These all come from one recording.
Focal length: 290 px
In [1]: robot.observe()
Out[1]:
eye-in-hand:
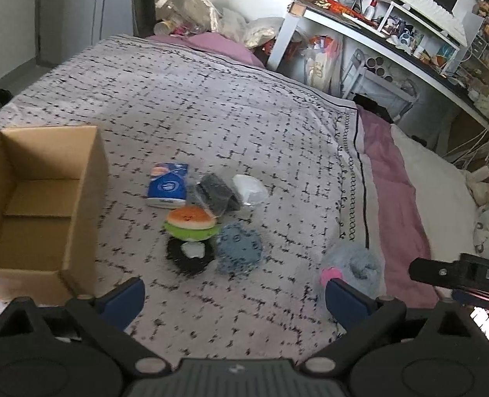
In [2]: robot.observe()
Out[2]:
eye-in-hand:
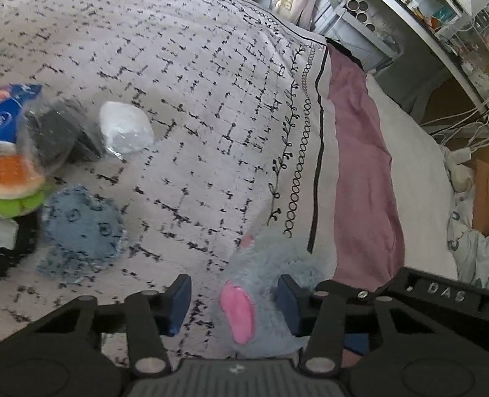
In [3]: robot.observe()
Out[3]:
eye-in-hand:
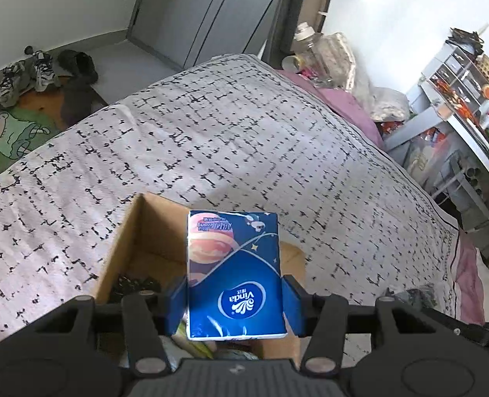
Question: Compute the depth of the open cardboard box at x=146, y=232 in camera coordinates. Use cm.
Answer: 25.2

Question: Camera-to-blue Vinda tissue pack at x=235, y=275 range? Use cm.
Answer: 13.3

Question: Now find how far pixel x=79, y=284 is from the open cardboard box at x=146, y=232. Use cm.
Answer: 8.5

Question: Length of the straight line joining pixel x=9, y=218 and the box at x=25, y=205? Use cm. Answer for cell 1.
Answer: 2.9

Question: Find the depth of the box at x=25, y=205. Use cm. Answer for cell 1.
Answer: 30.2

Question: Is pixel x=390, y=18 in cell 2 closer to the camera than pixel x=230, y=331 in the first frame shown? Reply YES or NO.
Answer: NO.

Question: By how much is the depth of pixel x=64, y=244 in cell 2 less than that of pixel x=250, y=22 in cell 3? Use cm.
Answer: 92.8

